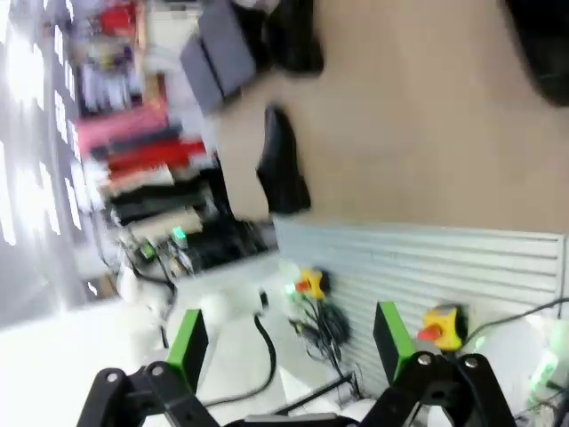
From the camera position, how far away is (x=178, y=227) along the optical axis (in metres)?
2.237

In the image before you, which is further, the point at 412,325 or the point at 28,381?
the point at 28,381

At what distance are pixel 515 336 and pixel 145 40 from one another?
3354 mm

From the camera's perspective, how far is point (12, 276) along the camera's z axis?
8.626ft

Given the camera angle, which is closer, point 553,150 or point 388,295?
point 553,150

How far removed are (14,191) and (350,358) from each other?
4102 mm

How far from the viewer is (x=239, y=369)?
1236 mm

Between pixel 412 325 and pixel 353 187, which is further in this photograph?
pixel 412 325

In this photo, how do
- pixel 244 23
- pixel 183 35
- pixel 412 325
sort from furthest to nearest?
pixel 183 35, pixel 412 325, pixel 244 23

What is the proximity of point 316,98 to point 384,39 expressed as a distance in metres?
0.214

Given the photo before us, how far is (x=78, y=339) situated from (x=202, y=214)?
1442 mm

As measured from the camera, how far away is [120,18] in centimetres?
302.2

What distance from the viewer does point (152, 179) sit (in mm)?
2068

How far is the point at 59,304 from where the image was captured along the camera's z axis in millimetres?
3571

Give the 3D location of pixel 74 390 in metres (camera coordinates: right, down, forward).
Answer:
(-0.882, 0.719, 1.011)

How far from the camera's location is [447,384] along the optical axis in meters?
0.087

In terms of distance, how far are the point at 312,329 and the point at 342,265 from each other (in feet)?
1.091

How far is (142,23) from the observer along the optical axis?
2431mm

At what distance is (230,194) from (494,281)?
935 mm

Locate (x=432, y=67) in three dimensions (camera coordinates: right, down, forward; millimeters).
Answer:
(211, -217, 392)

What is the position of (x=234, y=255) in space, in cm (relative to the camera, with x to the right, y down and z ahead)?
(-60.2, 43.4, 381.5)

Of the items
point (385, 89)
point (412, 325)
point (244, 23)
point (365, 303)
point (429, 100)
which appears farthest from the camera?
point (365, 303)

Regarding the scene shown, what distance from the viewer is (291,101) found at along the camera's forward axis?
0.719 meters
